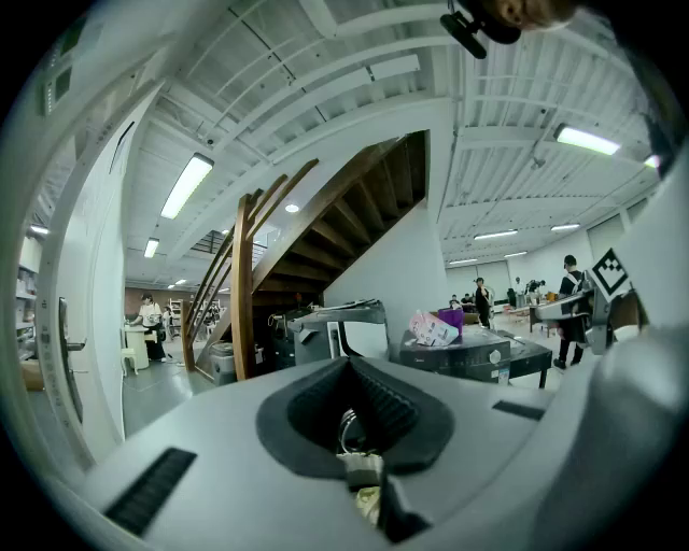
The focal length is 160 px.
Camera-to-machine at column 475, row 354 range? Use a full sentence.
In this image, the depth of the machine at column 475, row 354 is roughly 0.61 meters.
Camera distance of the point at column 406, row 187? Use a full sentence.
The point at column 406, row 187 has a depth from the camera of 1.70 meters.
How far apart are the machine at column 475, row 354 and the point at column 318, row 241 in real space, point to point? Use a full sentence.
In the real scene, the machine at column 475, row 354 and the point at column 318, row 241 are separated by 1.57 meters, point to point.
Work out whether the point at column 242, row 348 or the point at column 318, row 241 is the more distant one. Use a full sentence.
Out of the point at column 242, row 348 and the point at column 318, row 241, the one further from the camera is the point at column 318, row 241.
